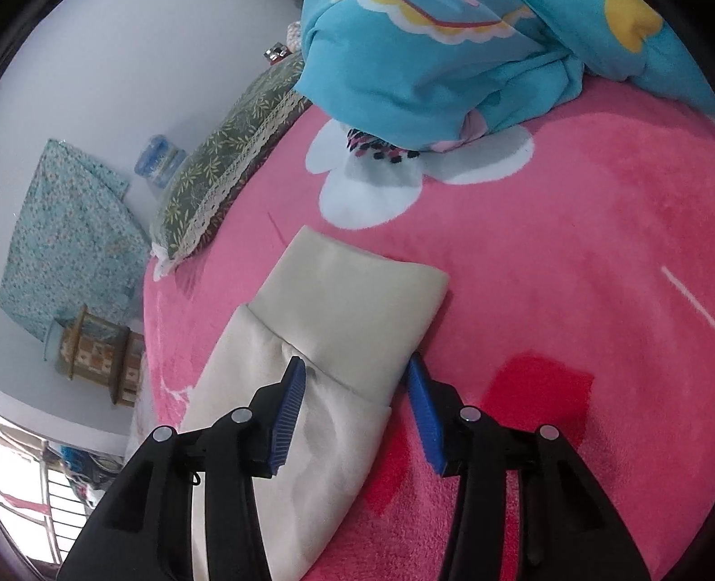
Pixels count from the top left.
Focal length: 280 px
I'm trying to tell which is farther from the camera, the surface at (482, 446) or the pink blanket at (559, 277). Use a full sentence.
Ranking the surface at (482, 446) and the pink blanket at (559, 277) by depth, the farther comes out as the pink blanket at (559, 277).
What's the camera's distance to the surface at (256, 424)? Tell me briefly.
The depth of the surface at (256, 424) is 7.0 centimeters.
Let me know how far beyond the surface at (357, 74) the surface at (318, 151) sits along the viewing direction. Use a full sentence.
The extra depth of the surface at (318, 151) over the surface at (357, 74) is 13.3 centimeters.
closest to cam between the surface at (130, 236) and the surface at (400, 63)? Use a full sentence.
Depth-wise, of the surface at (130, 236) and the surface at (400, 63), the nearer is the surface at (400, 63).
